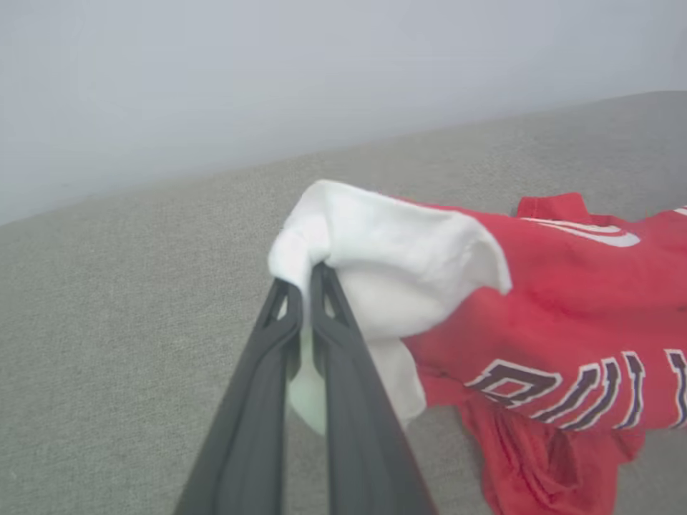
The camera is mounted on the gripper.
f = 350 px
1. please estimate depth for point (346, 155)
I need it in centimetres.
40.0 centimetres
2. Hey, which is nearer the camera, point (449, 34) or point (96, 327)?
point (96, 327)
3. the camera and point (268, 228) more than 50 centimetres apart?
no
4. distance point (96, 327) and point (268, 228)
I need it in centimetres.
15.9 centimetres
